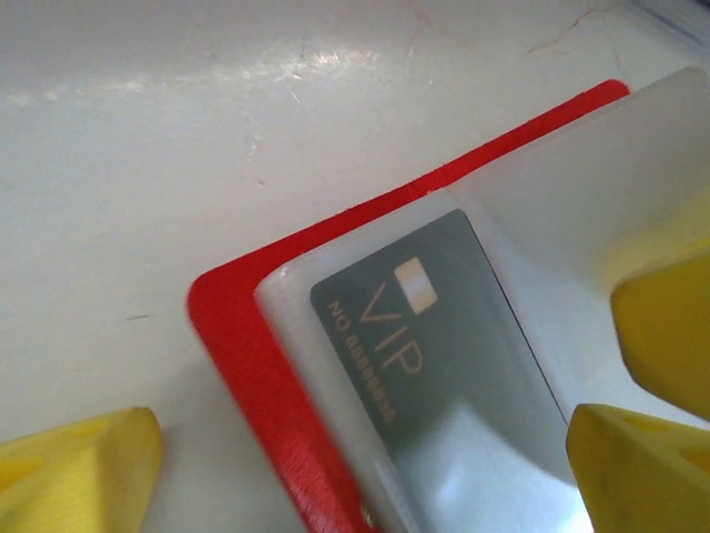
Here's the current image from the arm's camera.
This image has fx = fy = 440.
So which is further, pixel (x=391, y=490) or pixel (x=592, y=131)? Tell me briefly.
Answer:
Pixel (x=592, y=131), by depth.
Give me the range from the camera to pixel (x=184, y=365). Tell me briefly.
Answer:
Its depth is about 0.106 meters.
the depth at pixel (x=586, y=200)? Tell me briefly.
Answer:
0.131 meters, roughly.
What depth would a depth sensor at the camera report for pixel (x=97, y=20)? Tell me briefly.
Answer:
Somewhere near 0.109 meters.
